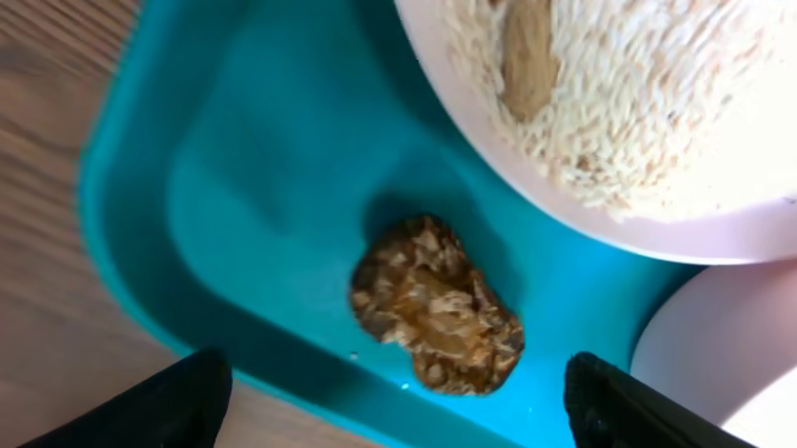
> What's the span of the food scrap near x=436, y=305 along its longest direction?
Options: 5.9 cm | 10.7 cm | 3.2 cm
5.9 cm
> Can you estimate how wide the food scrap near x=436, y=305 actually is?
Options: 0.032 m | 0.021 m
0.032 m
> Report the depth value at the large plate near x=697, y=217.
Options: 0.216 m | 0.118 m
0.118 m
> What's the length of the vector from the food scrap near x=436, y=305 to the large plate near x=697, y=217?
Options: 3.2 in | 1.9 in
3.2 in
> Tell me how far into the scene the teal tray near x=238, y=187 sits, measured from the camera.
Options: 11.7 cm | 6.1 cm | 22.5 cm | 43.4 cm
11.7 cm
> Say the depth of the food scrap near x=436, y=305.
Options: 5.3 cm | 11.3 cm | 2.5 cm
11.3 cm
